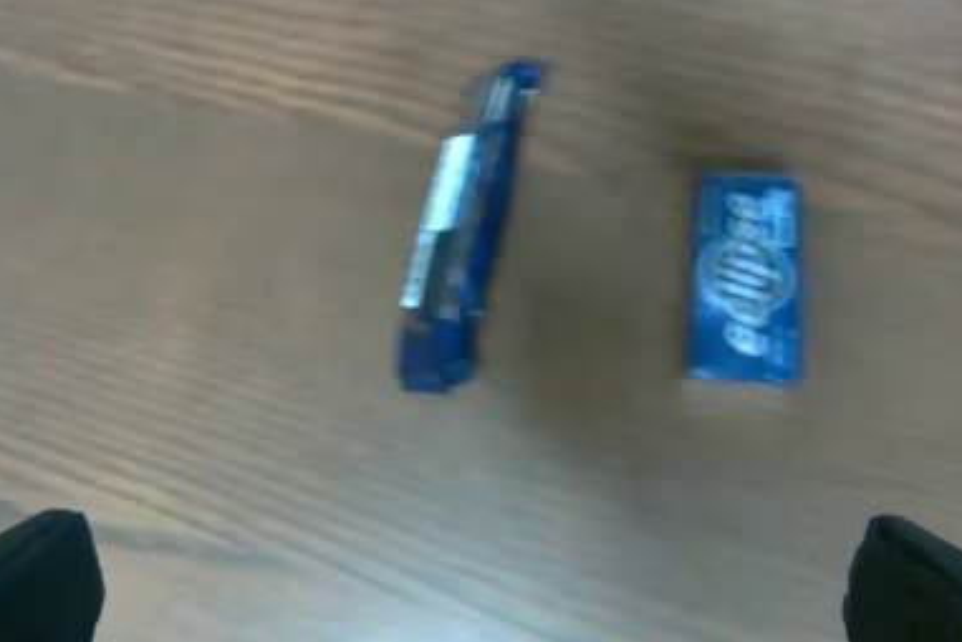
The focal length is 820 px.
If I'm looking through this camera, how far away is the blue Eclipse gum pack seen at column 748, row 203, in centimetres?
Answer:
31.3
Which side would I find the blue Eclipse gum pack seen at column 748, row 203 on relative to my fingers, left or right?
Answer:
right
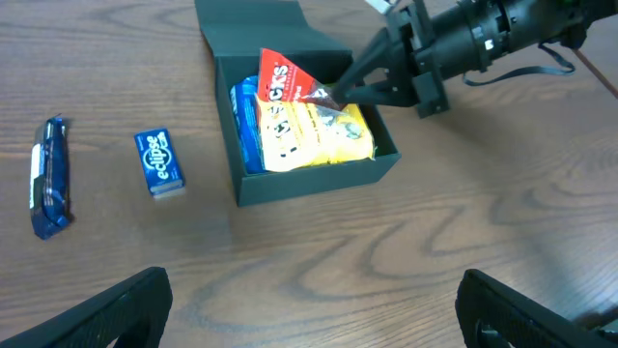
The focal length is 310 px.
If I'm looking through this camera, how far away is the blue packet seen at column 50, row 155, in centimetres?
Answer:
34.3
Which side would I find the blue packet seen at column 50, row 155 on relative to my fingers, left or right?
Answer:
left
